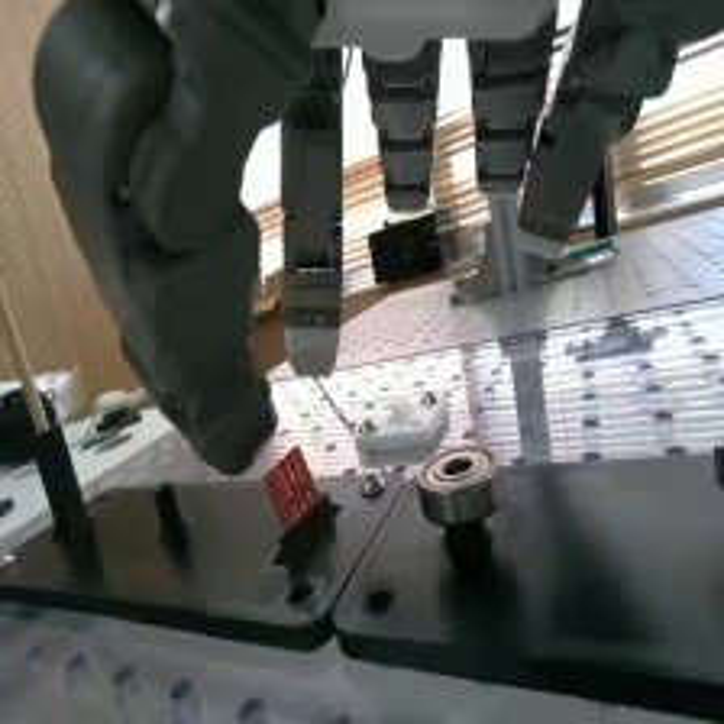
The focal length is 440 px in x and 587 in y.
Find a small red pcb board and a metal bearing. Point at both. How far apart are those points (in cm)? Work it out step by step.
Small red pcb board: pixel (289, 483), depth ≈ 14.9 cm
Metal bearing: pixel (457, 486), depth ≈ 11.4 cm
Difference in the image plane ≈ 5.0 cm
Depth difference = 14.9 − 11.4 = 3.5 cm
Distance = √(difference in the image plane² + depth difference²) = √(5.0² + 3.5²) = 6.1 cm
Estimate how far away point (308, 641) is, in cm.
11.5
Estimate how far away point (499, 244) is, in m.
0.50
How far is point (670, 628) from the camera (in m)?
0.08
